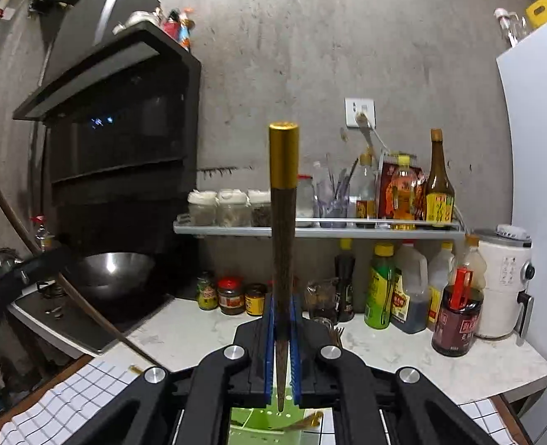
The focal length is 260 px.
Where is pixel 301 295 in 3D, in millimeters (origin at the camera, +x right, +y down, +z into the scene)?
(85, 219, 746)

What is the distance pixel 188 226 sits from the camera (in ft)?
2.257

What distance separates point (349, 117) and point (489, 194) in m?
0.526

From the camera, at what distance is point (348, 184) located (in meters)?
0.634

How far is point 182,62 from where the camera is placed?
0.652 meters

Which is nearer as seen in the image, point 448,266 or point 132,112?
point 448,266

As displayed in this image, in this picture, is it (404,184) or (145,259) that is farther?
(145,259)

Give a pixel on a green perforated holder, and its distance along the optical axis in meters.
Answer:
[265, 441], 0.220 meters

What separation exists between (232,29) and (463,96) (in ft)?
2.685

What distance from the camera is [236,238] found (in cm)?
80.3

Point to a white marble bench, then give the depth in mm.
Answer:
[402,353], 510 mm

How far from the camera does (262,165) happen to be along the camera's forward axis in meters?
0.762

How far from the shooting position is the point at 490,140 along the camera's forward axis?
58.1 centimetres

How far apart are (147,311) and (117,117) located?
0.712m

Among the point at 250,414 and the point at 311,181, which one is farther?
the point at 311,181

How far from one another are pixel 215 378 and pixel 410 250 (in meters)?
0.696

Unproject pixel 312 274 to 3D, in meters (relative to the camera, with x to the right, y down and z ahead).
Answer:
(0.117, 0.156, 0.757)

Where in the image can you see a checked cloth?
(82,387)

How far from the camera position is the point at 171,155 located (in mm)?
756

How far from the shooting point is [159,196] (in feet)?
2.620
